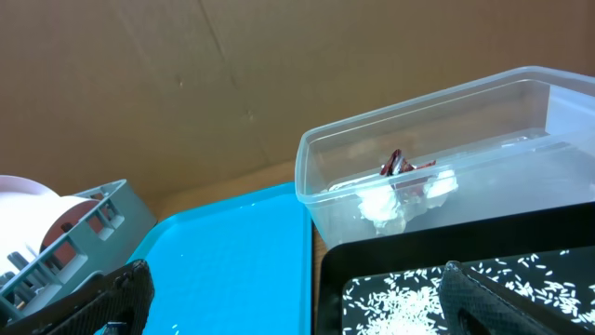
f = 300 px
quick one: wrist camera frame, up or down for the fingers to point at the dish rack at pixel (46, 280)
down

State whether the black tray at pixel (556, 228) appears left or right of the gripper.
right

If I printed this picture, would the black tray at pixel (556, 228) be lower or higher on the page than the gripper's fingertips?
higher

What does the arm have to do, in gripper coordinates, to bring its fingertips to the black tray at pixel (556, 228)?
0.226m right, then 0.085m down, then 0.143m forward

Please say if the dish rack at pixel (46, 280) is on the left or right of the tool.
left

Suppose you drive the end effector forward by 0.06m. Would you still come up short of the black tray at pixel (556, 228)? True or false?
true

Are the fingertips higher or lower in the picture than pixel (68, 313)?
higher

